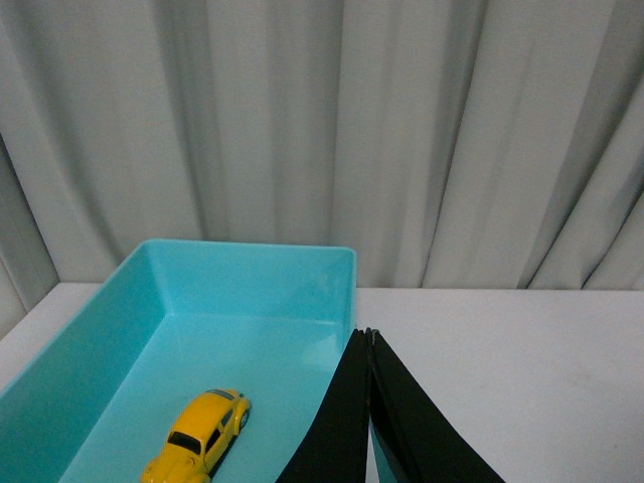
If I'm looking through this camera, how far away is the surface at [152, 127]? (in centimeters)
41.7
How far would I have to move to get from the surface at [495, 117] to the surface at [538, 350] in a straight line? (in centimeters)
26.6
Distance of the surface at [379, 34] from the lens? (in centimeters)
36.8
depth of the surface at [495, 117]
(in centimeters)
40.3
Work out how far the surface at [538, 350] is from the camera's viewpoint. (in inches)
18.0
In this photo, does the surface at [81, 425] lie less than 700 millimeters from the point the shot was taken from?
Yes
